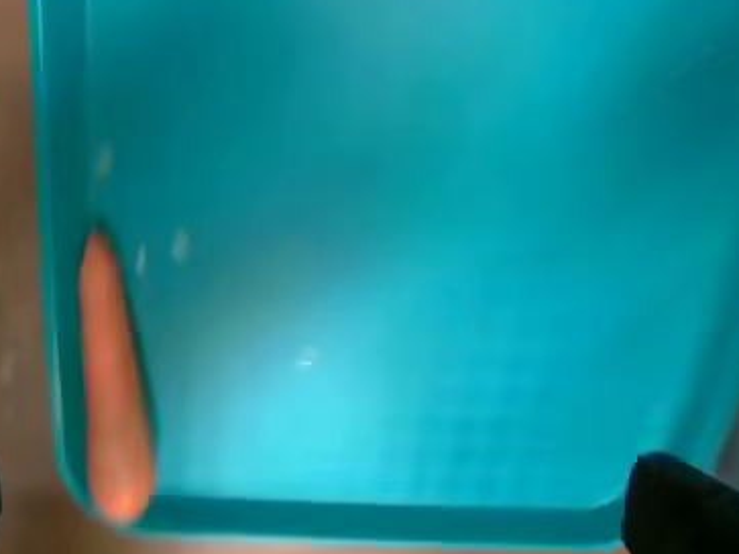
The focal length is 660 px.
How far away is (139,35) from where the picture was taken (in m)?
0.23

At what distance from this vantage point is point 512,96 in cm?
26.1

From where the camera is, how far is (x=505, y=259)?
28.9 centimetres

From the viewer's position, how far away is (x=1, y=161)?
9.75 inches

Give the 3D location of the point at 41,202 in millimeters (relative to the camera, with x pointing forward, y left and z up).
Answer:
(241, 125, 28)

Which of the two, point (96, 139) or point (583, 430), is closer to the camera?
point (96, 139)

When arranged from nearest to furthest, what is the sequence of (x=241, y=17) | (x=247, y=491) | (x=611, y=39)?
(x=241, y=17)
(x=611, y=39)
(x=247, y=491)

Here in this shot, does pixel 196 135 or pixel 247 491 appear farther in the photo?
pixel 247 491

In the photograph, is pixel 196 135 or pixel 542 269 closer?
pixel 196 135

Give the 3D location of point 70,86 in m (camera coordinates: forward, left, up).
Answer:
(0.233, 0.111, 0.070)

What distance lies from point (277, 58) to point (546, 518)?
0.26m

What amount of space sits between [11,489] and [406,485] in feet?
0.63

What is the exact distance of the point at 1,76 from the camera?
23.5 cm

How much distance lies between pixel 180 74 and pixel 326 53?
0.06 metres

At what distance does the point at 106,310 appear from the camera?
26.1 cm

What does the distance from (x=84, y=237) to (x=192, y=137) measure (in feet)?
0.20

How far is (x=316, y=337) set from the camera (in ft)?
0.96

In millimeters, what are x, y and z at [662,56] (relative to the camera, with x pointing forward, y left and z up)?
(262, -113, 86)

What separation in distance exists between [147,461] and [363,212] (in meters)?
0.14

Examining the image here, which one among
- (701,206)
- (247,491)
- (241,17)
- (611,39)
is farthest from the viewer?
(247,491)

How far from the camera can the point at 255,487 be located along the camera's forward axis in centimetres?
32.1

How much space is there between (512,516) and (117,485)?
193mm

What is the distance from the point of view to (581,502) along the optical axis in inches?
13.83
